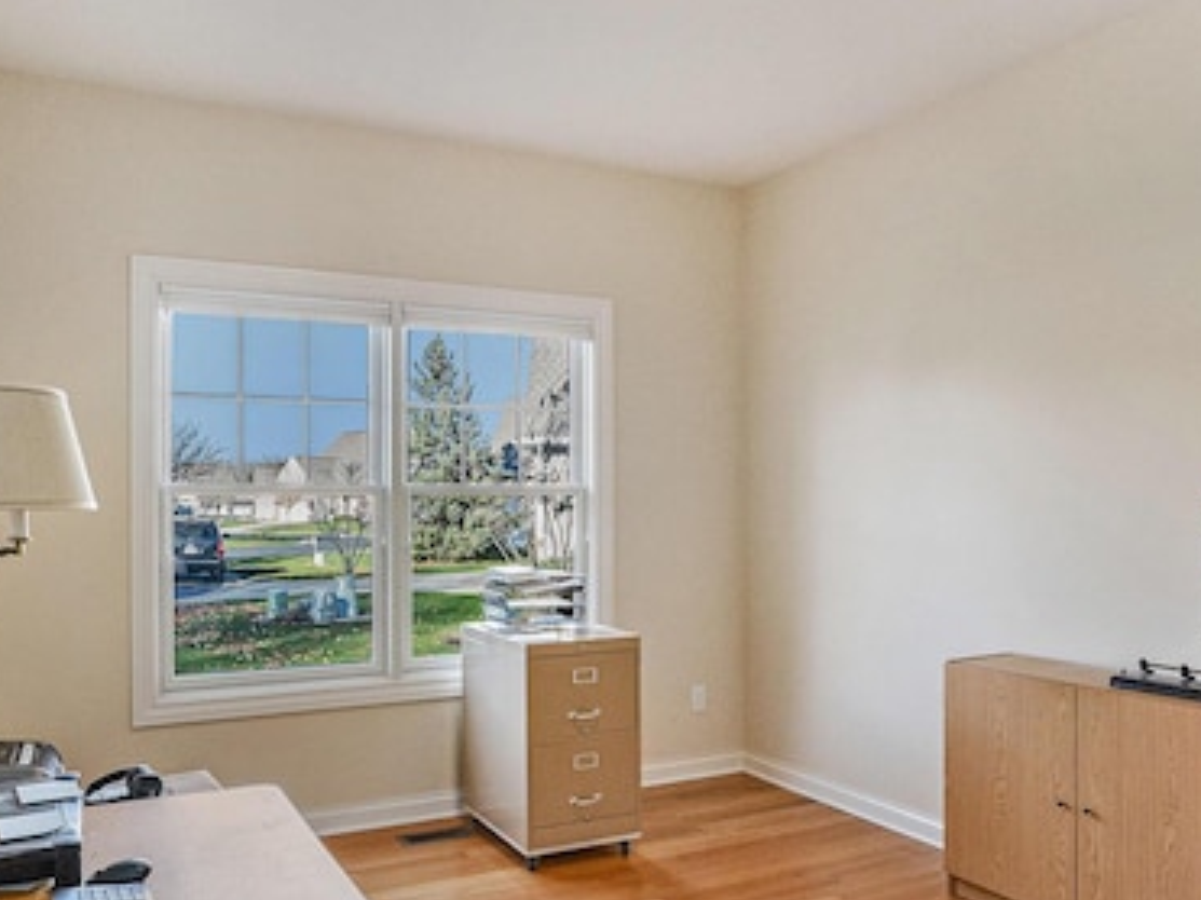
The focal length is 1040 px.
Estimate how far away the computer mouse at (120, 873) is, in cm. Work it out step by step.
Opposite edges: (90, 875), (152, 872)
True size: about 9.4 cm
Size in pixels = sqrt((152 - 90)^2 + (875 - 872)^2) = 62 px
Distance = focal length * true size / size in pixels = 1040 * 9.4 / 62 = 157.7 cm
